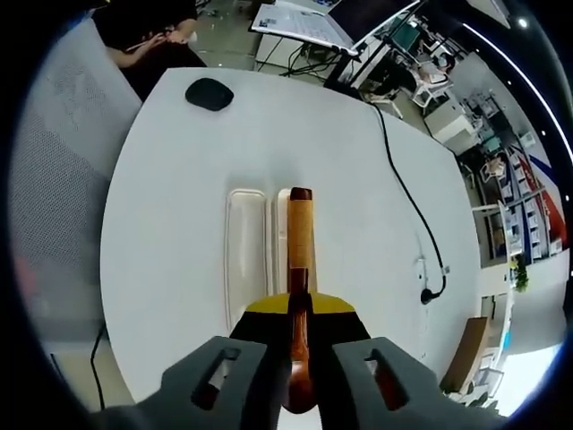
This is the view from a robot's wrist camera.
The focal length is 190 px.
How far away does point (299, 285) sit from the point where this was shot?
Roughly 11.5 centimeters
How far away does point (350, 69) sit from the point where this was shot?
Roughly 154.5 centimeters
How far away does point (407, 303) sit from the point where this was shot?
Roughly 30.8 centimeters
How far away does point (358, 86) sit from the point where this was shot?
Roughly 173.9 centimeters
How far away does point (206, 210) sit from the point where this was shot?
Roughly 23.6 centimeters
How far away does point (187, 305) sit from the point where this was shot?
Roughly 18.8 centimeters
